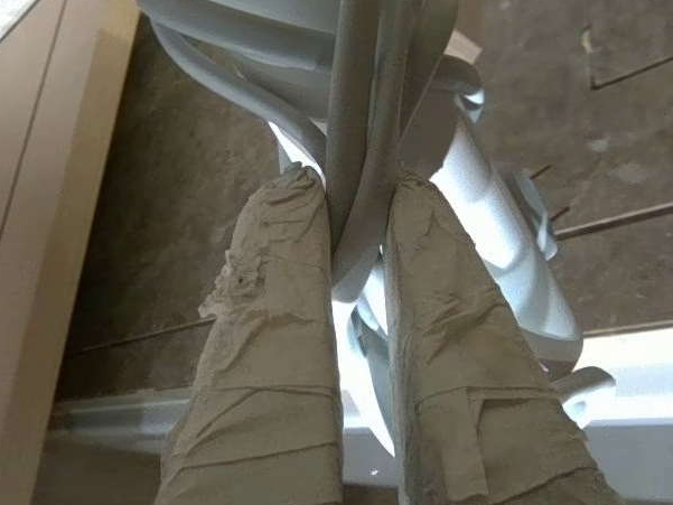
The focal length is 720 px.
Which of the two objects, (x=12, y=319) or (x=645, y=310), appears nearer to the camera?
(x=645, y=310)

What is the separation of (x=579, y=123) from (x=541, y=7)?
0.10 meters

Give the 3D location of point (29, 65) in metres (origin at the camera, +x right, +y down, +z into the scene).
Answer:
(-0.443, -0.269, 1.004)

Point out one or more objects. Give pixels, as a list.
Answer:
- wound white cord (366, 55)

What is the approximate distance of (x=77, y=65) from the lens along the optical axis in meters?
0.83

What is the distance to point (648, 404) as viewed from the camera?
0.37 meters

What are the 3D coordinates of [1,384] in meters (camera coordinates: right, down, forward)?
(-0.323, 0.128, 0.674)

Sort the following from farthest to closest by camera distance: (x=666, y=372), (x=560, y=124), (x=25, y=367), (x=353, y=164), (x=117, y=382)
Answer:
(x=117, y=382)
(x=25, y=367)
(x=560, y=124)
(x=666, y=372)
(x=353, y=164)

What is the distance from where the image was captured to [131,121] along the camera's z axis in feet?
3.20

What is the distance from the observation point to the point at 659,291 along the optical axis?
1.186 ft

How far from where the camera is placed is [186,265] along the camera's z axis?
0.74 meters

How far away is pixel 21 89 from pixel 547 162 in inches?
32.23

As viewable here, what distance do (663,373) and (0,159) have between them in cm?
87.6

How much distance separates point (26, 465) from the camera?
2.106 ft

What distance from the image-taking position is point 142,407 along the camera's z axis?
74.3 centimetres

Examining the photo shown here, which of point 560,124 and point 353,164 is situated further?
point 560,124

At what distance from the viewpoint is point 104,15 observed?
83.6 centimetres

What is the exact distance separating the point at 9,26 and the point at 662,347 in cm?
122.6
